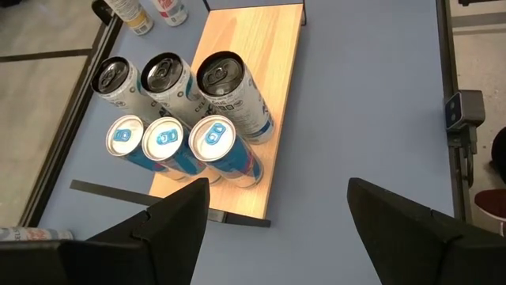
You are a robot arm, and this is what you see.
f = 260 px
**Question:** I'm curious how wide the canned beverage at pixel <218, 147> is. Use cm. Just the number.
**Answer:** 4.2

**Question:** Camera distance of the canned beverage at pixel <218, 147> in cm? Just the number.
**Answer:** 25.2

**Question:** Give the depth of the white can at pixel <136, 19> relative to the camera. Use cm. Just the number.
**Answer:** 57.8

